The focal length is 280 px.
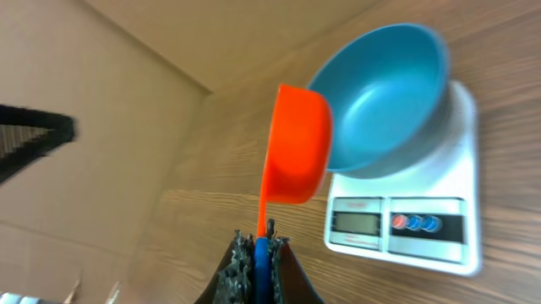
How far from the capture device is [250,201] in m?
0.509

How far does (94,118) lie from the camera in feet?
2.620

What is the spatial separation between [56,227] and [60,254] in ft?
0.254

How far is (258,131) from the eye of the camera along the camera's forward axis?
61.0 centimetres

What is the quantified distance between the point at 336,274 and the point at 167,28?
0.716m

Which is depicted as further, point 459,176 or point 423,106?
point 423,106

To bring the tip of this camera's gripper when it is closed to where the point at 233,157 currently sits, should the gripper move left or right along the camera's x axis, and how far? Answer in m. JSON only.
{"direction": "left", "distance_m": 0.080}

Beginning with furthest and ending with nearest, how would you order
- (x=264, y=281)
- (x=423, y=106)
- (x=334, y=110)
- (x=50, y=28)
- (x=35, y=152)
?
(x=50, y=28)
(x=334, y=110)
(x=423, y=106)
(x=35, y=152)
(x=264, y=281)

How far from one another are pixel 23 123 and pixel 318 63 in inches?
18.97

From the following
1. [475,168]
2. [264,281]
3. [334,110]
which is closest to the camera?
[264,281]

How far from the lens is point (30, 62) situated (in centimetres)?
70.2

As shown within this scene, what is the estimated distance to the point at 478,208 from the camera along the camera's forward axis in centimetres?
24.3

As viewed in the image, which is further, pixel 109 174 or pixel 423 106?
pixel 109 174

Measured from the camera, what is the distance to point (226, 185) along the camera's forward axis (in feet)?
1.984

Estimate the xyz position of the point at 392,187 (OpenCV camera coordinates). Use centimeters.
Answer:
(13.1, 3.9, 28.7)

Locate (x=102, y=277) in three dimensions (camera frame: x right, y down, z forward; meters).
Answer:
(-0.497, 0.380, 0.815)

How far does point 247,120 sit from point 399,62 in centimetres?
42.1

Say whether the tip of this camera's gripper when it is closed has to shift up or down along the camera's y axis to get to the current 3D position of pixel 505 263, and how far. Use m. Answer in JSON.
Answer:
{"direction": "down", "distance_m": 0.054}

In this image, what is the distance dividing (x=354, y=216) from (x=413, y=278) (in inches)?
3.18

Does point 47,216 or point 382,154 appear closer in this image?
point 382,154

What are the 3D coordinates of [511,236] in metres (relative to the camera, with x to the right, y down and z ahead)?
(0.196, 0.069, 0.219)

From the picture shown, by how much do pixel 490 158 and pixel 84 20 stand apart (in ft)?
3.165

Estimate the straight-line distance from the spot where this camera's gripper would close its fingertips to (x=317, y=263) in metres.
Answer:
0.276

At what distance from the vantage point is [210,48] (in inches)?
29.54

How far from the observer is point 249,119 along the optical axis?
2.185ft

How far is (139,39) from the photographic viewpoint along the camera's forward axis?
2.656 feet

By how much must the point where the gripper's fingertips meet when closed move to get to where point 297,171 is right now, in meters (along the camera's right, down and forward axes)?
(0.013, -0.026, 0.026)
